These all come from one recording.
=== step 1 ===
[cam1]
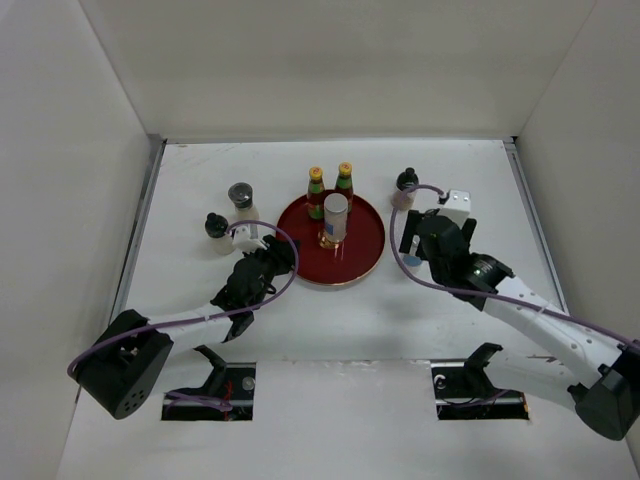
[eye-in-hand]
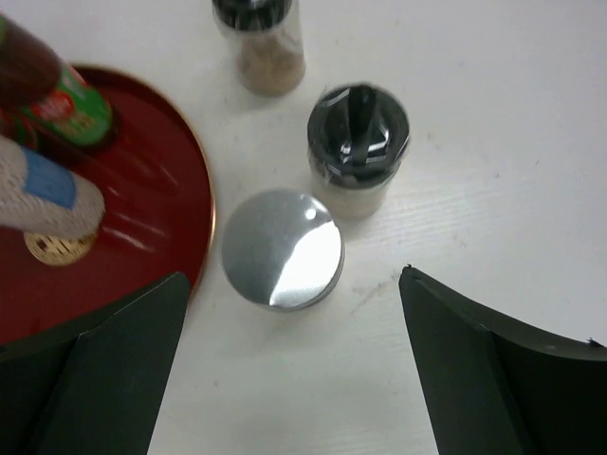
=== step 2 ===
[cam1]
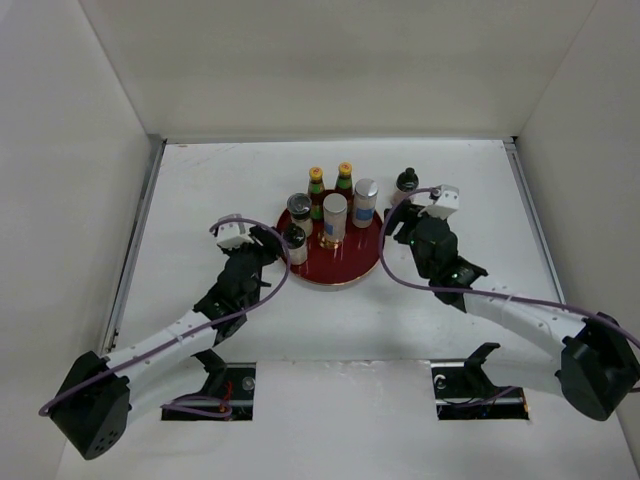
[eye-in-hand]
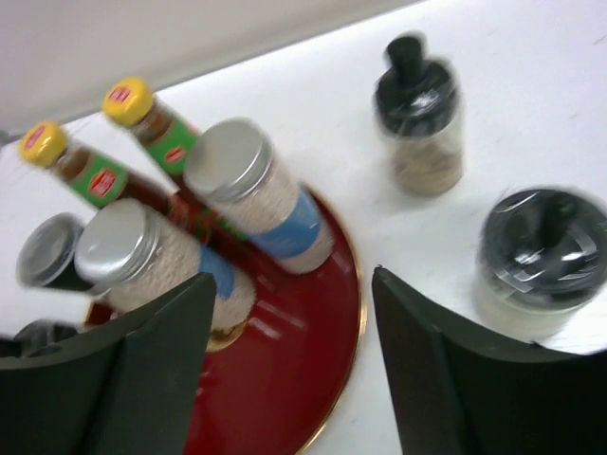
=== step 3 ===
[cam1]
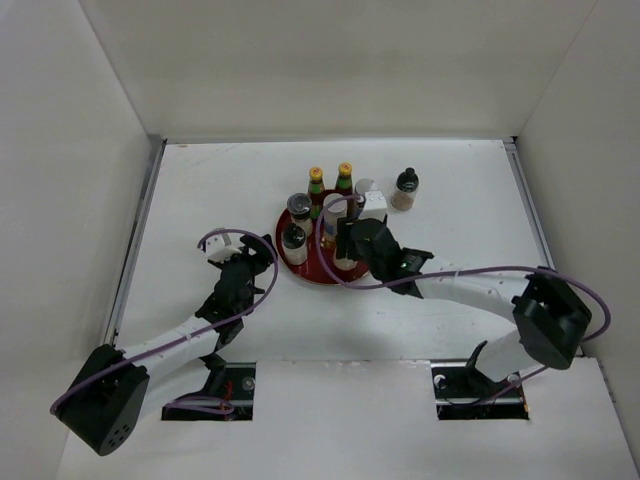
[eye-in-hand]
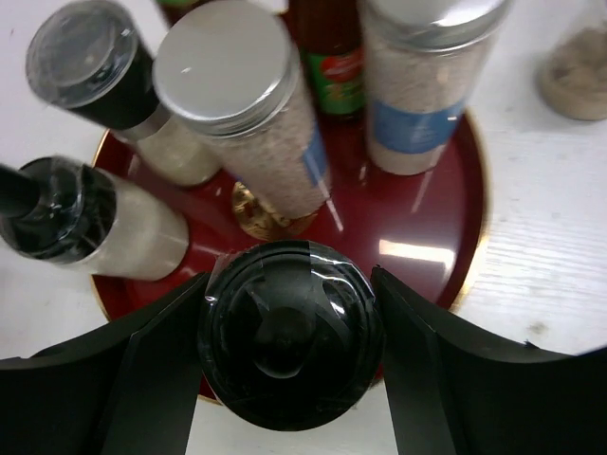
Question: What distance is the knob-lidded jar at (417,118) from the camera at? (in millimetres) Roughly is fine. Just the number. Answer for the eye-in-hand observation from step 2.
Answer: 254

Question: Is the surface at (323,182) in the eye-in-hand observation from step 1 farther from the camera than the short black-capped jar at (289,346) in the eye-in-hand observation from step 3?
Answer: Yes

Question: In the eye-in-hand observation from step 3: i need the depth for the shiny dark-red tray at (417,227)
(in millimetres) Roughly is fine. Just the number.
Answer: 269

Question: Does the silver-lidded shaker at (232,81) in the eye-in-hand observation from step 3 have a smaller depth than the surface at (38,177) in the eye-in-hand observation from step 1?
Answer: Yes

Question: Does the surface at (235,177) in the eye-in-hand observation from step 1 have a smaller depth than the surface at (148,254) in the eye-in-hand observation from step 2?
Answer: No

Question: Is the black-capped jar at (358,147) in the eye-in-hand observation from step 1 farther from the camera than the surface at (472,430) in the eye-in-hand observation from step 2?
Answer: Yes

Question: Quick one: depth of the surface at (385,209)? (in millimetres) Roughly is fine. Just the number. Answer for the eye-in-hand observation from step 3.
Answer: 276

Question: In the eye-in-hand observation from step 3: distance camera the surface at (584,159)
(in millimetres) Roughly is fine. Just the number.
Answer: 263

